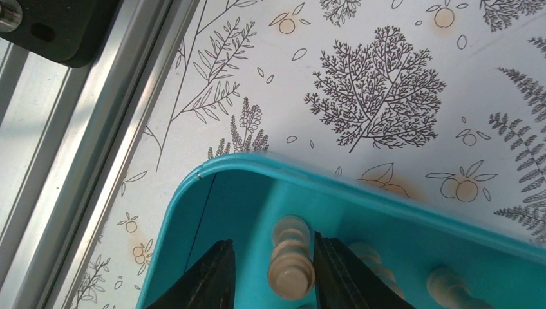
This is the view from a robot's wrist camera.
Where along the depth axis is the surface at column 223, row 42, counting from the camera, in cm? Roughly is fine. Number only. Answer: 13
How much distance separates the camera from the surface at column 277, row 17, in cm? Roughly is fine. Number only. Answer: 13
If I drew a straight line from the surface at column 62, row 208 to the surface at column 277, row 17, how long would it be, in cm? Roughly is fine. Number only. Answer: 14
